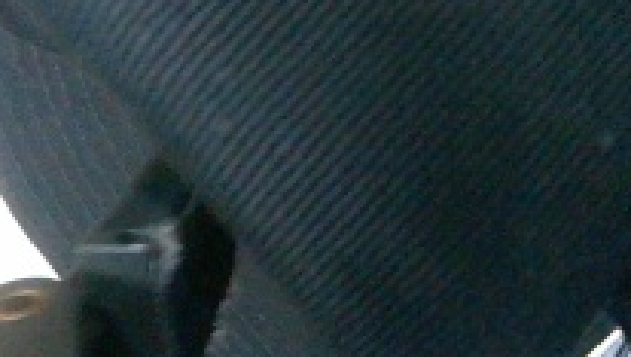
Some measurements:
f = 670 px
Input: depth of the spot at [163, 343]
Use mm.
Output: 74 mm
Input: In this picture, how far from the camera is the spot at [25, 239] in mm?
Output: 200 mm
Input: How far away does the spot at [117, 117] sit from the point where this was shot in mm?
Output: 179 mm
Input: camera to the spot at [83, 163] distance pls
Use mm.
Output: 186 mm
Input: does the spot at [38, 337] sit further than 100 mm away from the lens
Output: no
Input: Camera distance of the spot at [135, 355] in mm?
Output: 75 mm
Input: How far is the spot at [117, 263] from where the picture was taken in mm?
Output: 71 mm
